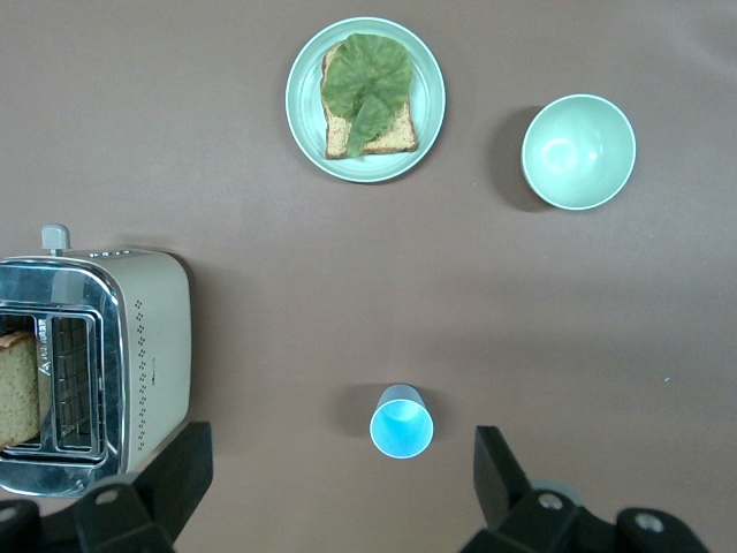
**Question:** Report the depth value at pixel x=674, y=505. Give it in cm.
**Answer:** Somewhere near 64.2cm.

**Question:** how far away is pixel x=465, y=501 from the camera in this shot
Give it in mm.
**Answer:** Approximately 647mm.

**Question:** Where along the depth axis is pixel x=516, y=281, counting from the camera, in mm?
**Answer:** 605mm from the camera.

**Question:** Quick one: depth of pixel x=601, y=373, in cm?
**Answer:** Around 61.9cm.

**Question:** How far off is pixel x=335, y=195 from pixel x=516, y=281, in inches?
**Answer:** roughly 10.6in

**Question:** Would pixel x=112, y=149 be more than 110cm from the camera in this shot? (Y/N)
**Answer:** N

